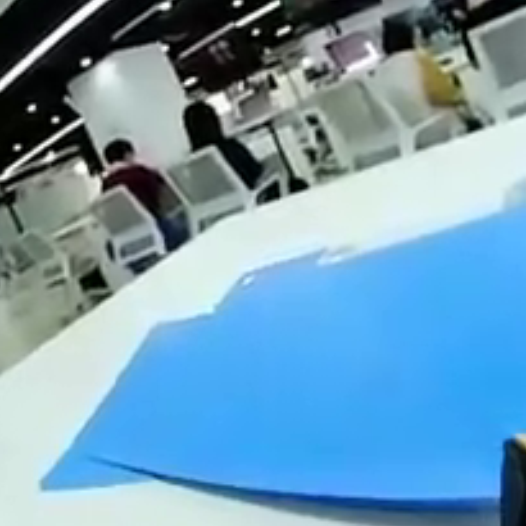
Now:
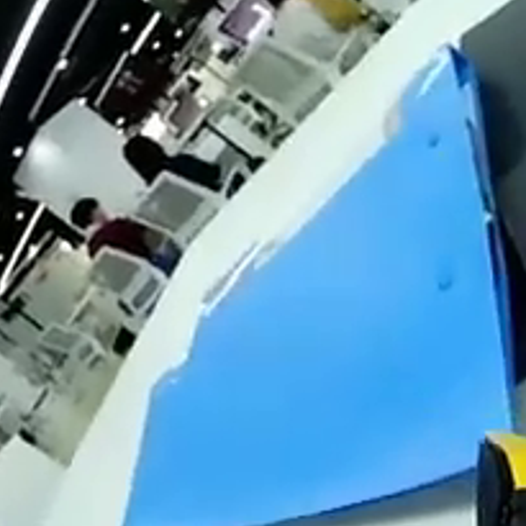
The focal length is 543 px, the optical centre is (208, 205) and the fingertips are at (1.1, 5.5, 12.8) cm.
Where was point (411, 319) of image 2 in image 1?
[481, 363]
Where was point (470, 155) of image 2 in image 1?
out of view
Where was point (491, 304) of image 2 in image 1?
out of view
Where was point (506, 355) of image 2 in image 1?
out of view
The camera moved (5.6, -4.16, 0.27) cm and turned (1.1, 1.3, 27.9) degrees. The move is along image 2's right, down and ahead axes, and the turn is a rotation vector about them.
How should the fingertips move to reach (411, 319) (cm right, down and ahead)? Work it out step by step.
Same point in image 1: (481, 363)
Lens distortion: too large to triangulate
Depth by eye ≈ 21.4 cm
Right of the camera ≈ 8.6 cm
Down from the camera ≈ 4.8 cm
From the fingertips = (right, down, depth) − fingertips = (8.6, 4.8, 21.4) − (1.1, 5.5, 12.8) = (7.5, -0.7, 8.6) cm
Between the fingers? no
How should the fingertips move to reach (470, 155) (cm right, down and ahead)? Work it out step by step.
Same point in image 1: out of view, so can't triangulate
Depth by eye ≈ 22.9 cm
Right of the camera ≈ 12.1 cm
Down from the camera ≈ -2.3 cm
From the fingertips = (right, down, depth) − fingertips = (12.1, -2.3, 22.9) − (1.1, 5.5, 12.8) = (11.0, -7.8, 10.1) cm
Between the fingers? no
